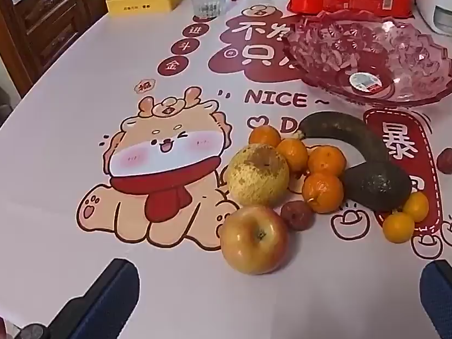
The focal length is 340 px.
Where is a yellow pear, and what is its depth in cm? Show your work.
Location: (257, 175)
Opposite edges: (224, 174), (290, 175)
Size in pixels = √((290 − 224)² + (175 − 174)²) = 66 px
Actual size ≈ 6.8 cm
Depth = focal length × actual size ÷ size in pixels = 340 × 6.8 ÷ 66 = 35.0 cm
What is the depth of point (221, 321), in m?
0.293
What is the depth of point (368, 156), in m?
0.404
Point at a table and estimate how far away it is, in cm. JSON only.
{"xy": [333, 316], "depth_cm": 29.7}
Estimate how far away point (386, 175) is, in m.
0.347
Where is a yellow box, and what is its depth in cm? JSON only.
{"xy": [144, 0], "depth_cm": 69.1}
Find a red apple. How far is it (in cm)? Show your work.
Location: (254, 240)
Opposite edges: (253, 206), (253, 275)
Size in pixels = 275 − 206 = 69 px
Actual size ≈ 6.4 cm
Depth = focal length × actual size ÷ size in pixels = 340 × 6.4 ÷ 69 = 31.5 cm
